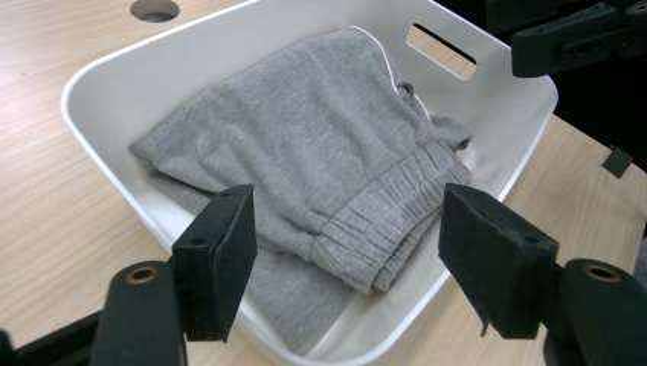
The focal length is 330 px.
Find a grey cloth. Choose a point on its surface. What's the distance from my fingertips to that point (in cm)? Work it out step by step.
Where the fingertips would meet: pixel (351, 205), depth ≈ 11.4 cm
Grey cloth: pixel (315, 128), depth ≈ 25.9 cm
Forward = object depth − fingertip depth = 25.9 − 11.4 = 14.5 cm
Right of the fingertips ≈ -1.6 cm
Down from the fingertips ≈ -5.0 cm
Distance = √(forward² + right² + down²) = √(14.5² + (-1.6)² + (-5.0)²) = 15.4 cm
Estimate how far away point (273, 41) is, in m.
0.266
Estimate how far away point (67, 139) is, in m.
0.253
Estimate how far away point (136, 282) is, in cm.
6.5
